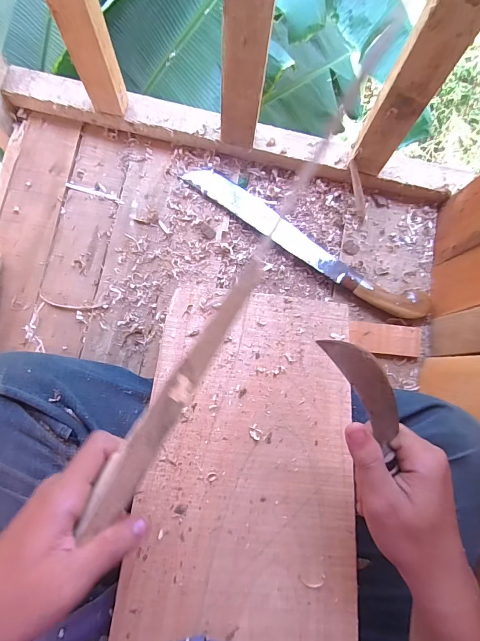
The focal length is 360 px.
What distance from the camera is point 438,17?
34.3 cm

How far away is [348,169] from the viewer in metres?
0.563

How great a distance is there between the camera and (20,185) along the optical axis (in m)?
0.568

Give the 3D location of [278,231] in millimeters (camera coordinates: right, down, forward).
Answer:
(61, -142, 575)

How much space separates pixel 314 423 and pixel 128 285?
1.154 feet

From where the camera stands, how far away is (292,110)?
172.3 centimetres

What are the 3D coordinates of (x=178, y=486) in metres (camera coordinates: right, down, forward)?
(-0.056, 0.149, 0.327)

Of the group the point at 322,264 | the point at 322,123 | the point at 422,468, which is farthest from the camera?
the point at 322,123

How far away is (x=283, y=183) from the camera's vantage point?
598 millimetres

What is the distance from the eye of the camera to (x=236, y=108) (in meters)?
0.495

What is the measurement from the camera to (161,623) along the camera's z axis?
292 mm

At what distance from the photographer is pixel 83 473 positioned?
0.241 m

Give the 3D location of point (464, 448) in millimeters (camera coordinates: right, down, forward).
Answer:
(217, 123, 351)

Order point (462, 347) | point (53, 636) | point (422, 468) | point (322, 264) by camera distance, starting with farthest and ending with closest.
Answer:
point (322, 264) → point (462, 347) → point (53, 636) → point (422, 468)

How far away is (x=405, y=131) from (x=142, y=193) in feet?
1.284

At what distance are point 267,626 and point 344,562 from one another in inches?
3.26

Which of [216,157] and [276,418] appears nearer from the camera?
[276,418]

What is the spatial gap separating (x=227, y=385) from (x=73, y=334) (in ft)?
1.005

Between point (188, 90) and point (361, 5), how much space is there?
57.5cm

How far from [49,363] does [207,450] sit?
17.0 centimetres

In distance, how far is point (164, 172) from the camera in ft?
1.922

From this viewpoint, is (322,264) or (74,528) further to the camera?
(322,264)

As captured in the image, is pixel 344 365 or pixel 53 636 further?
pixel 53 636
